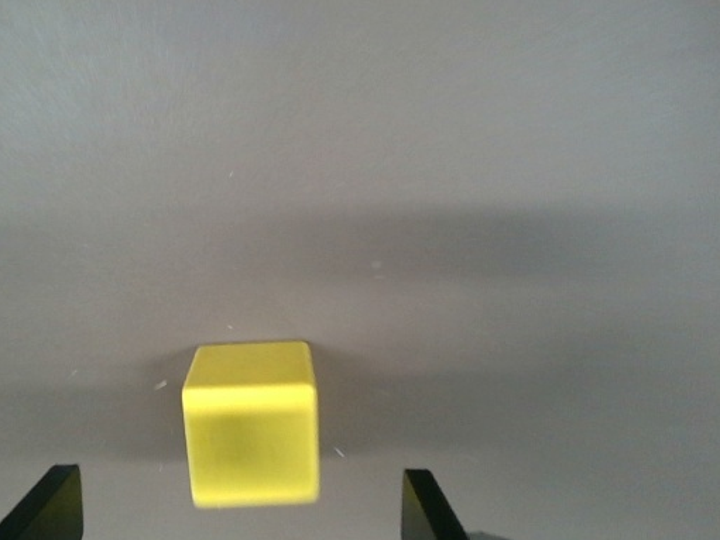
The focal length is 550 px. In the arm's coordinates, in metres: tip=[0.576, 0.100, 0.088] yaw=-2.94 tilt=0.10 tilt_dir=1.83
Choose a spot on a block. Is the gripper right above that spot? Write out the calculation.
Block: pixel (249, 394)
Where the gripper would land: (252, 422)
Gap right in the image ≈ -0.001 m
Gap up in the image ≈ 0.010 m
Image right, in the arm's axes = (cos(yaw), sin(yaw)) = (cos(-2.94), sin(-2.94)) = (-0.980, -0.200)
Image up, in the arm's axes = (-sin(yaw), cos(yaw)) = (0.200, -0.980)
Move = gap right × image right + gap up × image up = -0.001 × (-0.980, -0.200) + 0.010 × (0.200, -0.980) = (0.003, -0.010) m
New position = tip + move = (0.576, 0.100) + (0.003, -0.010) = (0.579, 0.090) m
Length of the move = √(0.003² + (-0.010)²) = 0.010 m
Lined up (within 0.02 m)? 0.010 < 0.02, so yes
